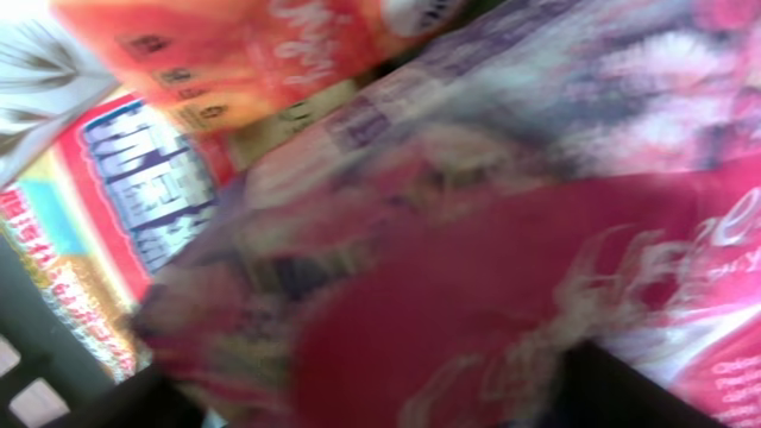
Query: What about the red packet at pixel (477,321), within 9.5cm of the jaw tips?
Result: yes
